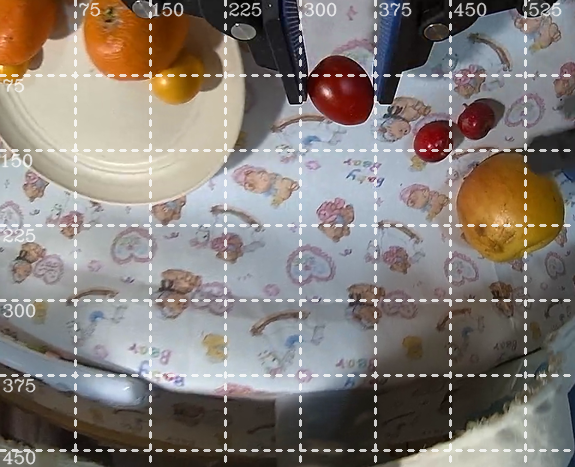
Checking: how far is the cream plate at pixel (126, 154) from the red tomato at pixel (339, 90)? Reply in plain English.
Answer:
About 6.5 inches, straight-line.
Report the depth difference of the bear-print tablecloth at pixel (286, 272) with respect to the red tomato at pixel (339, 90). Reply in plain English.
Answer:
by 5.0 inches
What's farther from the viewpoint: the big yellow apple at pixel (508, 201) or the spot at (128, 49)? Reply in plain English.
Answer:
Farther: the big yellow apple at pixel (508, 201)
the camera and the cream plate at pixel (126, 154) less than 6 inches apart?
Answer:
No
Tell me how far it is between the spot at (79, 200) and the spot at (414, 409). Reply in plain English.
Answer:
Best guess: 14.3 inches.
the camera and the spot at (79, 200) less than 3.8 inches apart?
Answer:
No
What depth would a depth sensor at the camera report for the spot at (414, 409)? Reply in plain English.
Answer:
The camera is 11.3 inches from the spot at (414, 409).
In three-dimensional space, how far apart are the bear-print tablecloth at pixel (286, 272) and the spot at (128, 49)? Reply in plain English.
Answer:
Somewhere around 6.9 inches.
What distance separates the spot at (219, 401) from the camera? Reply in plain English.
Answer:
The depth is 9.9 inches.
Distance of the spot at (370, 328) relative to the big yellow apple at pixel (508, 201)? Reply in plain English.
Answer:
5.0 inches or so.
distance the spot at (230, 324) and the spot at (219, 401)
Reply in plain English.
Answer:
I get 4.0 inches.
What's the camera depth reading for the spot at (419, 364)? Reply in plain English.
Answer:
It's 8.1 inches away.
